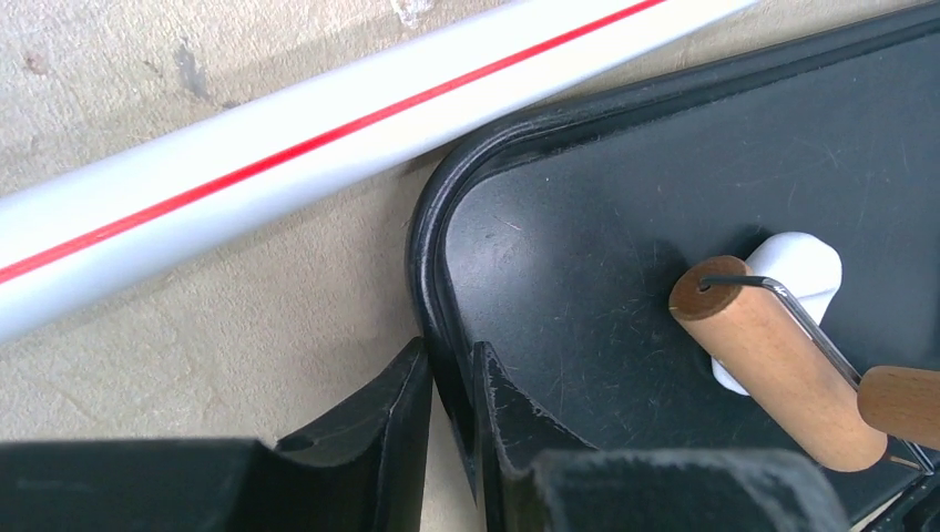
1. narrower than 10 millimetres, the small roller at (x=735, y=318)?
nope
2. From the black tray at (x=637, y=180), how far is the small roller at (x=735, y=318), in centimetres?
5.7 centimetres
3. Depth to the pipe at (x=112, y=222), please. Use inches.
3.5 inches
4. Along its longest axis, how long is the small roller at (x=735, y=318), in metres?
0.099 metres
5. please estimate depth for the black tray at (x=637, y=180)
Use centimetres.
16.7 centimetres
